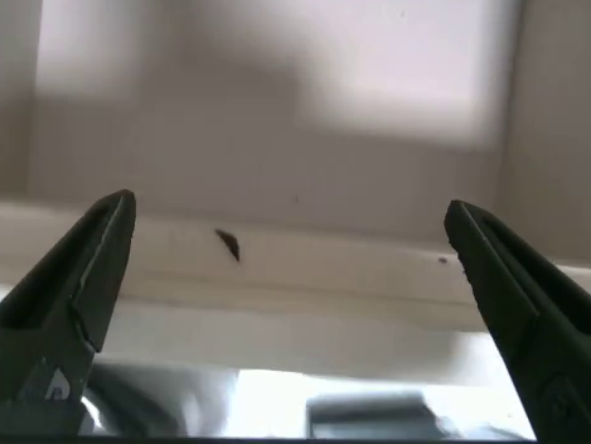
Looking at this photo, what's the depth of point (430, 181)? No need to be exact.
From the lens, point (430, 181) is about 30 cm away.
Looking at this photo, what's the depth of point (134, 46)? No need to be exact.
From the lens, point (134, 46) is about 26 cm away.
Looking at this photo, what's the depth of point (93, 104)? No need to be exact.
From the lens, point (93, 104) is about 26 cm away.
Looking at this photo, what's the depth of point (508, 144)? No need to be exact.
From the lens, point (508, 144) is about 30 cm away.
Looking at this photo, what's the depth of point (327, 49)? No need to be exact.
From the lens, point (327, 49) is about 28 cm away.
Looking at this photo, what's the depth of point (372, 105)? No need to be exact.
From the lens, point (372, 105) is about 29 cm away.
